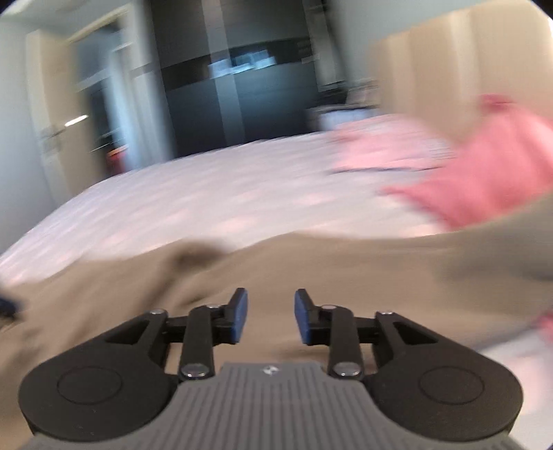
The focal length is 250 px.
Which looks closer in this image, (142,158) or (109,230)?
(109,230)

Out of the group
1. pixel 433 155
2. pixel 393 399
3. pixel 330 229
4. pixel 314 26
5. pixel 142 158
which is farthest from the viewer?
pixel 142 158

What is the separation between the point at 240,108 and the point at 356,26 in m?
1.287

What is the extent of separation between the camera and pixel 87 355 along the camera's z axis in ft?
0.176

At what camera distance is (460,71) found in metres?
0.547

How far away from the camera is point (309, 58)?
195.8 cm

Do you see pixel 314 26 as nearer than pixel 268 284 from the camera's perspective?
No

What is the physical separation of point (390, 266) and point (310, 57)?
233.1 cm

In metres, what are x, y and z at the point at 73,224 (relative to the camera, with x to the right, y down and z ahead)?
(-0.824, -0.032, 0.838)

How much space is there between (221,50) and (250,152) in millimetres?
1463

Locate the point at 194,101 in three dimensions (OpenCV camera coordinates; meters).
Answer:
(-0.756, -1.254, 2.191)

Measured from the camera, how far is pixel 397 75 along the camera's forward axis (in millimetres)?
988

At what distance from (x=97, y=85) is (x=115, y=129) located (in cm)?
86.2

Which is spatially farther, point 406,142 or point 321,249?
point 406,142

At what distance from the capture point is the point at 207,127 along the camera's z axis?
230.9 centimetres

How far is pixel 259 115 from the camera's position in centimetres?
222.8

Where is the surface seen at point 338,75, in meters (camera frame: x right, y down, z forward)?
(0.602, -1.431, 2.005)

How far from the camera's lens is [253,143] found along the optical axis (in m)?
1.524

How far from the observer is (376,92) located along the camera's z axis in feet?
4.280

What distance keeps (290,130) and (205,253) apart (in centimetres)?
216.4

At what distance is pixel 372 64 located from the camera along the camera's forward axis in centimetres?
124.1

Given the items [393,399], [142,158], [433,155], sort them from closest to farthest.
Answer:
[393,399], [433,155], [142,158]

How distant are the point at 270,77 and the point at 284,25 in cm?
56.0
